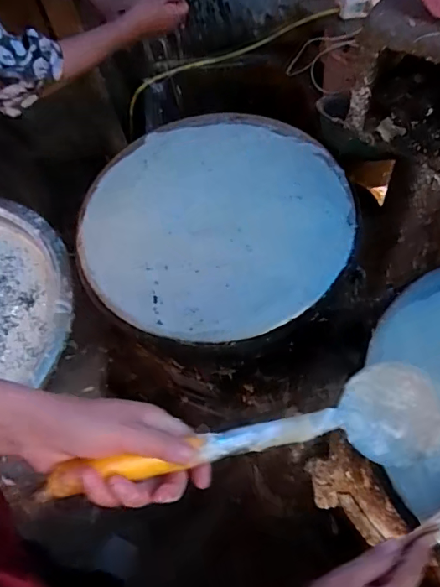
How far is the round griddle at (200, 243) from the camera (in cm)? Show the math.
Opposite edges: (78, 228), (357, 228)
Actual size: about 38.5 cm
Apparent size = 357 - 78 = 279 px
Focal length: about 490 px
Distance from the camera = focal length * actual size / apparent size = 490 * 38.5 / 279 = 67.6 cm
